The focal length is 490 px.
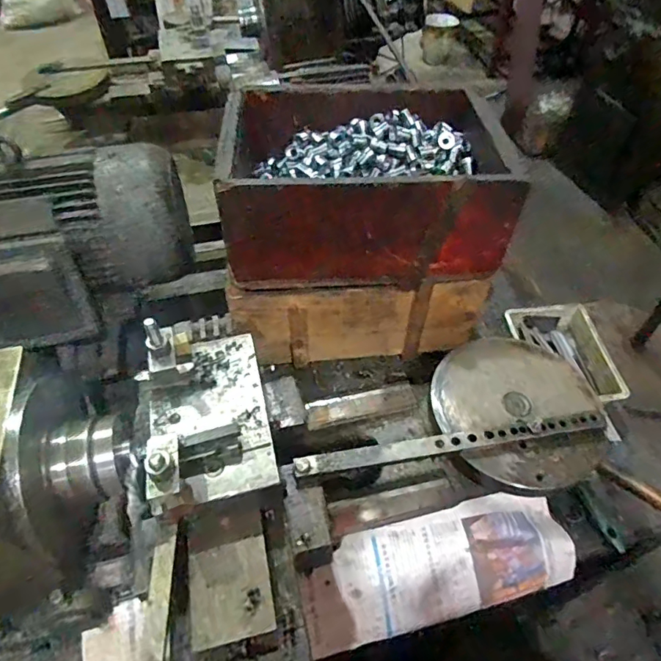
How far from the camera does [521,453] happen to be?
527 millimetres

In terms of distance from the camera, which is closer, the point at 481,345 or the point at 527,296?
the point at 481,345

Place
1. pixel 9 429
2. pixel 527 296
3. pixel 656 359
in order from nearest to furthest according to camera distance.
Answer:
pixel 9 429, pixel 527 296, pixel 656 359

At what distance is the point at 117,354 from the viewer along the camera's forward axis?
0.680 metres

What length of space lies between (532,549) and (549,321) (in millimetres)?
379

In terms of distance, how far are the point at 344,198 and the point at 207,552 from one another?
385mm

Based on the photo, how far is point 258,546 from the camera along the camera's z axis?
0.453 m

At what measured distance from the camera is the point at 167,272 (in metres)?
0.668

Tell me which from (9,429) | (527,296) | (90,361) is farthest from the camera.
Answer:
(527,296)

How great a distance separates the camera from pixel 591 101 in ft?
7.239

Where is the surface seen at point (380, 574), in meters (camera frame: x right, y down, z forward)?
(0.056, 0.271, 0.560)

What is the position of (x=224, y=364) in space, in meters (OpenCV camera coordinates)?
(-0.114, 0.036, 0.530)

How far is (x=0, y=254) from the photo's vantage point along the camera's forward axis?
1.872ft

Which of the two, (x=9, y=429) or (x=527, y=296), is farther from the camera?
(x=527, y=296)

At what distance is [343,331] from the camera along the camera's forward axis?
738 millimetres

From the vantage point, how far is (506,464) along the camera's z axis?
0.522 metres

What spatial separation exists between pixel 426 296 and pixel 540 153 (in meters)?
2.246

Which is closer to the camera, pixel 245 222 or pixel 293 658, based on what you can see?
pixel 293 658

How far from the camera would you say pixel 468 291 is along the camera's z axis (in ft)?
2.255

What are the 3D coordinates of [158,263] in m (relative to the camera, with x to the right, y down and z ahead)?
(-0.230, -0.091, 0.657)

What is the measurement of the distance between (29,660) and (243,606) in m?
0.300

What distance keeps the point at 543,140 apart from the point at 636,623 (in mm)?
2180

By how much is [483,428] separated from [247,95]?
543 millimetres
